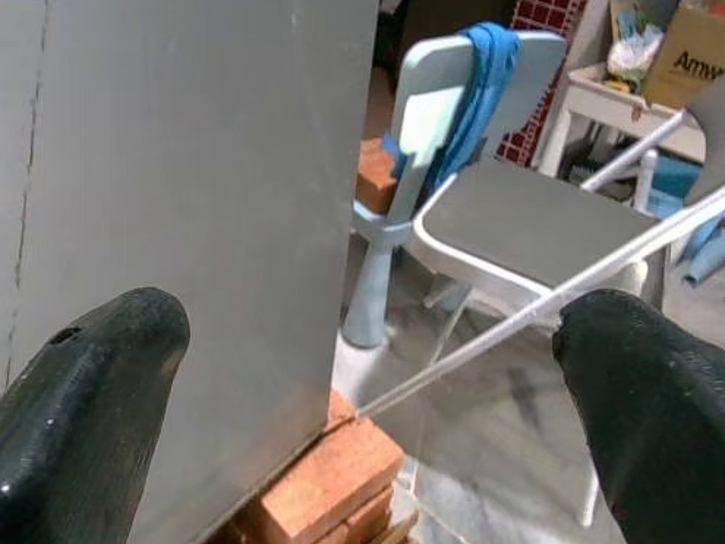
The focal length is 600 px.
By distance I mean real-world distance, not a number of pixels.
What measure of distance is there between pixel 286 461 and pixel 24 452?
73.6 centimetres

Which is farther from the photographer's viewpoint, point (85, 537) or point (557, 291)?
point (557, 291)

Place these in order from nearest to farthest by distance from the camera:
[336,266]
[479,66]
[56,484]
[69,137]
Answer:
[56,484], [69,137], [336,266], [479,66]

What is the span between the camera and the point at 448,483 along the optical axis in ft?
3.352

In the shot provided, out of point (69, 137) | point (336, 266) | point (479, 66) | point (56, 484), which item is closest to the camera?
point (56, 484)

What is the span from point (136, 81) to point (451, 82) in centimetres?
69.4

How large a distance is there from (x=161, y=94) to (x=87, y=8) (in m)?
0.068

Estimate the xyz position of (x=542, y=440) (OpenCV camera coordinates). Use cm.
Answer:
(33.3, 31.3, 111.8)

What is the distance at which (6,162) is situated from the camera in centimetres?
29.8

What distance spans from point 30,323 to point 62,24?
0.578ft

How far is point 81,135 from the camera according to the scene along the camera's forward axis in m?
0.325

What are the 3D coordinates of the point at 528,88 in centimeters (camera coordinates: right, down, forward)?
(28.9, -32.2, 106.9)

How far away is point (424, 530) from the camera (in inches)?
37.41

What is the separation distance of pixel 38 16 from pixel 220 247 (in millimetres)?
218

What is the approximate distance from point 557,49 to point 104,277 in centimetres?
93.3

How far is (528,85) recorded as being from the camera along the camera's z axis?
1.065m

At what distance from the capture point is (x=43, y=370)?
2.66 inches

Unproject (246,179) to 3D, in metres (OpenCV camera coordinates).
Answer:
(-0.090, -0.072, 0.458)

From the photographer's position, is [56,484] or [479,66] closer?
[56,484]

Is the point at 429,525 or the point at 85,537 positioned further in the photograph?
the point at 429,525

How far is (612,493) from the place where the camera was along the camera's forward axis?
0.288ft

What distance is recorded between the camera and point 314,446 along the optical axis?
2.671 ft

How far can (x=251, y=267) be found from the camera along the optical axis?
51.2 cm
